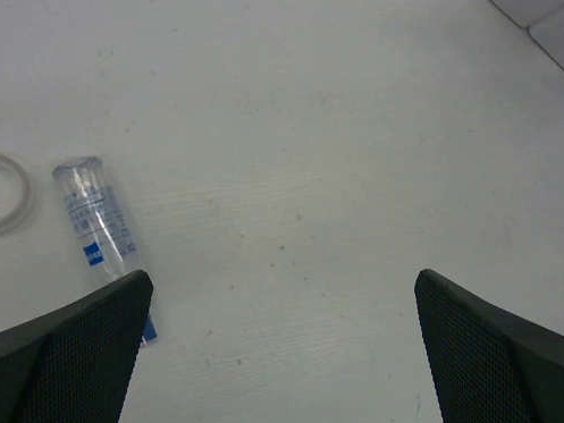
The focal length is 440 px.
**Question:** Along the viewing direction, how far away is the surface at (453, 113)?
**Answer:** 426 mm

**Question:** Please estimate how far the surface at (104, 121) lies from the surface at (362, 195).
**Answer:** 211 mm

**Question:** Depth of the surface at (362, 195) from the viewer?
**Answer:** 383 mm

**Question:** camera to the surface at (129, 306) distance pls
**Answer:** 135 mm

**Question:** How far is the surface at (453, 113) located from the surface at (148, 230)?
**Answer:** 302 mm

